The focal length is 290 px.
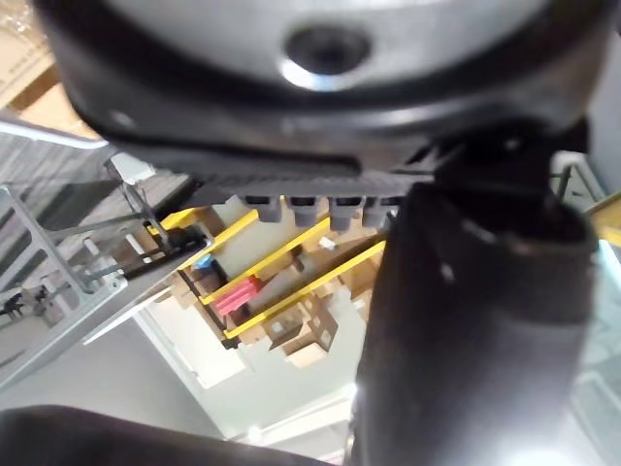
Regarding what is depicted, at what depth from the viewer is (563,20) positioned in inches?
1.58

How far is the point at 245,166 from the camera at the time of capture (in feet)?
0.204

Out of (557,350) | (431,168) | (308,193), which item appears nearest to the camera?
(557,350)

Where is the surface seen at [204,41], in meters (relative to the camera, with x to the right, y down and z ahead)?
(-0.018, -0.032, 0.044)

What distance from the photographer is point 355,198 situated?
0.362 ft

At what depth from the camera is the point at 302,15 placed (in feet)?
0.128

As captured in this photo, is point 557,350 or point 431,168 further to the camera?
point 431,168

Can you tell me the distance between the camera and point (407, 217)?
52 millimetres

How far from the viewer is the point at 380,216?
0.450 feet

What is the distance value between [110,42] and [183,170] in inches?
0.98

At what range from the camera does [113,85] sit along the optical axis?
0.048 m

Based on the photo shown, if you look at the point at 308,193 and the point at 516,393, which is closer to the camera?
the point at 516,393

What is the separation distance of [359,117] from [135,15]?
3.7cm

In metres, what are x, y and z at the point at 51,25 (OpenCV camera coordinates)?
(-0.040, -0.033, 0.040)

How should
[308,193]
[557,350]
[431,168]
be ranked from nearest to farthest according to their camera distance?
[557,350] → [431,168] → [308,193]

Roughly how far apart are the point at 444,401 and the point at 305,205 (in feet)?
0.297

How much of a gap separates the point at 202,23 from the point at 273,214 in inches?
3.34

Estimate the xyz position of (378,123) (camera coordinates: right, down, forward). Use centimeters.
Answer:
(0.9, -2.1, 4.8)

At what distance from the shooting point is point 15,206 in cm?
103.5

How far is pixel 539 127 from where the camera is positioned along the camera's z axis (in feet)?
0.168

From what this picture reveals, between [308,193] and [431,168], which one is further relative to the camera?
[308,193]
